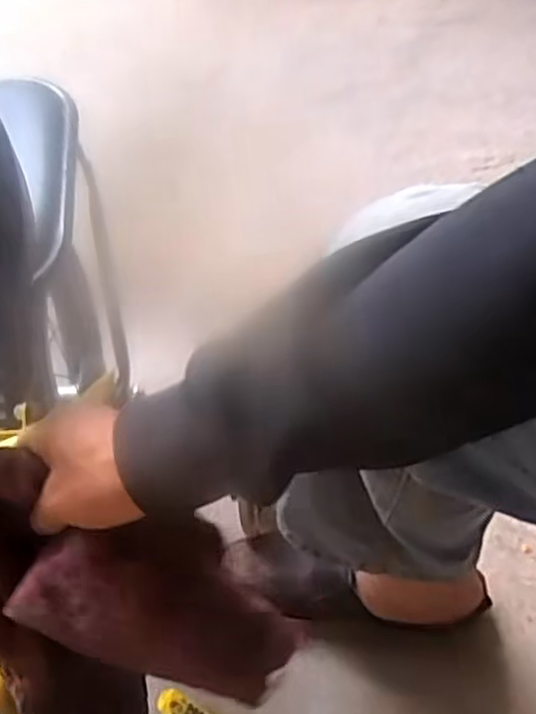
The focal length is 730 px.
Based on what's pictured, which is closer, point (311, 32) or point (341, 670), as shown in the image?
point (341, 670)

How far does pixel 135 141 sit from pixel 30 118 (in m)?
0.645

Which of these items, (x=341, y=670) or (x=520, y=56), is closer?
(x=341, y=670)

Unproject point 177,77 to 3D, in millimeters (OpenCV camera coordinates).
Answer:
(-181, -532, 1426)

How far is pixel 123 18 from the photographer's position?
1.724m

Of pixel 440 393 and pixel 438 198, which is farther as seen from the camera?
pixel 438 198

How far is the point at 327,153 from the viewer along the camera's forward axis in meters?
1.308

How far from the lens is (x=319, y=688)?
0.701 metres

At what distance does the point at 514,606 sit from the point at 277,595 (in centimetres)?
24.9

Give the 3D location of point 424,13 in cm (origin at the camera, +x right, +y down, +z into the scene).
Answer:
(31.5, -72.2, 166.4)

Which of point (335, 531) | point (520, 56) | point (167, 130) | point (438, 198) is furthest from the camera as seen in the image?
point (520, 56)

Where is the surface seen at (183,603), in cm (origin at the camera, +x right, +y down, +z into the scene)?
(-4.8, 13.6, 39.6)

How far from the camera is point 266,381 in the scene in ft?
1.090

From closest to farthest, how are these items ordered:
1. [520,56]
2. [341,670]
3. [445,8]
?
[341,670] < [520,56] < [445,8]

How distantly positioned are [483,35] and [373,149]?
0.464 m

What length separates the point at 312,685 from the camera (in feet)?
2.302

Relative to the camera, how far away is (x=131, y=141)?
1215 mm

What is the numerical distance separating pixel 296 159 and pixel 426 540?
2.762 feet

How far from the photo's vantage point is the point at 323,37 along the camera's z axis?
1.616 metres

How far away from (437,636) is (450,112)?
971mm

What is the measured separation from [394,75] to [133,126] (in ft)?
1.762

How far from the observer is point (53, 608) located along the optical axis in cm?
38.0

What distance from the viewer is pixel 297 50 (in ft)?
5.090
